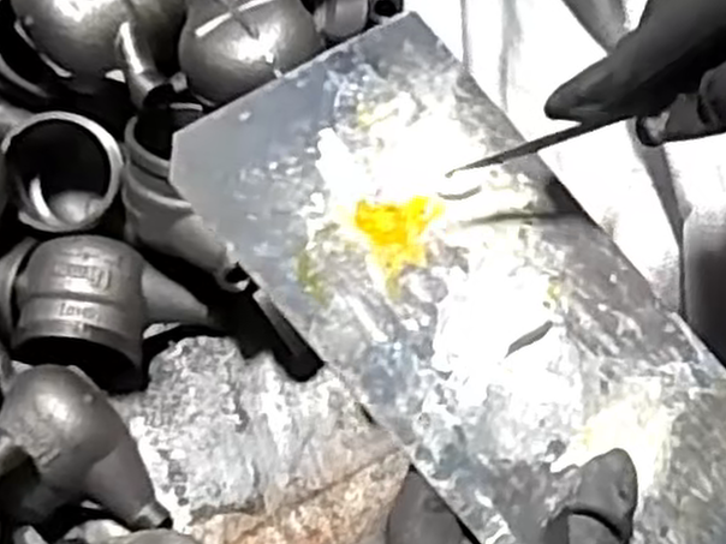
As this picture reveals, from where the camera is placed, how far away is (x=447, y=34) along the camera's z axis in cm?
58.6

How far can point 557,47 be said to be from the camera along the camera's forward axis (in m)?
0.557

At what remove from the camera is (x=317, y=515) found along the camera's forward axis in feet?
2.107

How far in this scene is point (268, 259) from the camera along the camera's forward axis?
300 mm

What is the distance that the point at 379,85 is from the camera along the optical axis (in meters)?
0.339

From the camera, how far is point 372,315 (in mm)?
302

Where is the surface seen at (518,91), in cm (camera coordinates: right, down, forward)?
(9.0, -10.0, 52.1)

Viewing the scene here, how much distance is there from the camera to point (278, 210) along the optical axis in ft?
1.012

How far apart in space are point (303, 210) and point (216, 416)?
0.392 meters

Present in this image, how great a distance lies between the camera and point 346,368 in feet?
0.957

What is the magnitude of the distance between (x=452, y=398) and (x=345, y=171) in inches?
3.35

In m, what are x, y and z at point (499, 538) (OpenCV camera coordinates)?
(0.044, 0.084, 0.282)

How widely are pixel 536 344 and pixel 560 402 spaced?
0.072ft

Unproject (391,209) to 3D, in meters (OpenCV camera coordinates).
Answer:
(0.012, -0.021, 0.320)

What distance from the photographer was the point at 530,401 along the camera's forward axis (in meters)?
0.304
